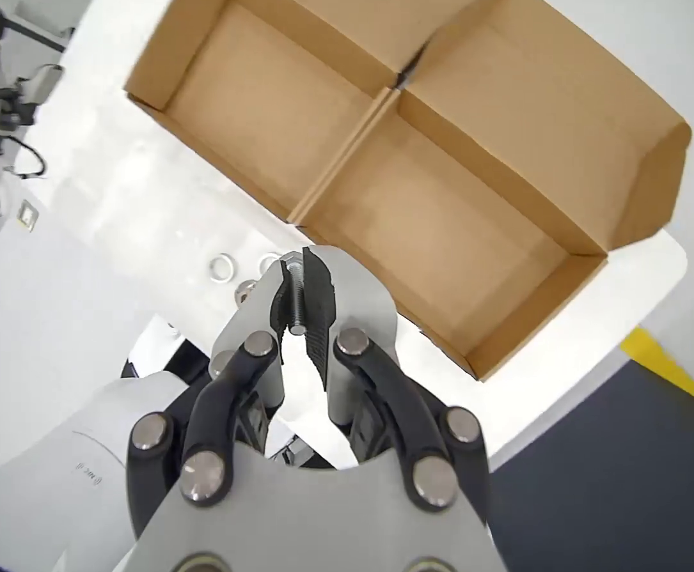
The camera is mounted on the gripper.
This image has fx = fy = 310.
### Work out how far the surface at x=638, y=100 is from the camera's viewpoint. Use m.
roughly 0.402 metres

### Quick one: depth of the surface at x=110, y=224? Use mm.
roughly 513 millimetres

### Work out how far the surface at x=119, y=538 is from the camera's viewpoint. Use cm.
roughly 38.9 centimetres

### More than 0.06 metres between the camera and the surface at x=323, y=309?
yes

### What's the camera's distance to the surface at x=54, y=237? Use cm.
roughly 118.8 centimetres

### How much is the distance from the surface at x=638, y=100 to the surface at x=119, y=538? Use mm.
roughly 929 millimetres

